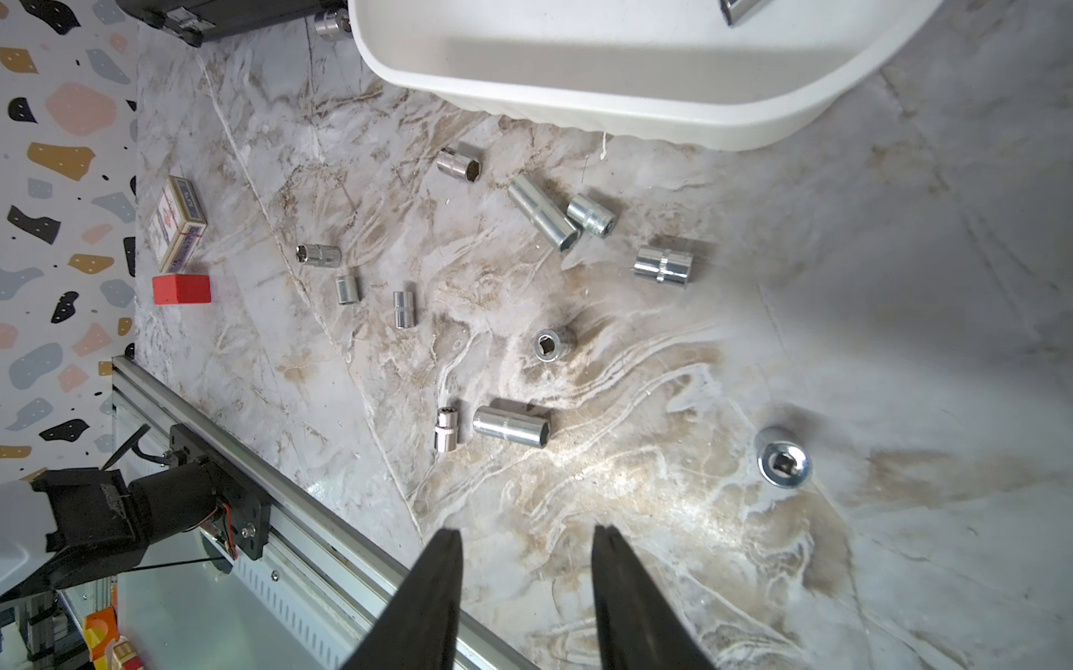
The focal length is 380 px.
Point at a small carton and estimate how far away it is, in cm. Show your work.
Position in the image: (176, 226)
Edges: (159, 270), (193, 188)
Size in pixels = √((193 - 159)² + (270 - 188)²) = 89 px
Physical size ≈ 9.8 cm
Distance from the camera = focal length × physical size / size in pixels = 380 × 9.8 / 89 = 41.8 cm
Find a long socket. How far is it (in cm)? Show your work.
Position in the image: (523, 429)
Edges: (473, 418), (548, 434)
Size in pixels = √((548 - 473)² + (434 - 418)²) = 77 px
Physical size ≈ 4.9 cm
Distance from the camera = focal length × physical size / size in pixels = 380 × 4.9 / 77 = 24.2 cm
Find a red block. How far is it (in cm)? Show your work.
Position in the image: (176, 289)
Edges: (153, 290), (209, 288)
Size in pixels = √((209 - 153)² + (290 - 288)²) = 56 px
Physical size ≈ 5.8 cm
Distance from the camera = focal length × physical size / size in pixels = 380 × 5.8 / 56 = 39.4 cm
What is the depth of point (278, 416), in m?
0.368
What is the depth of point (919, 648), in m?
0.159
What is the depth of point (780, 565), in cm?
18.0
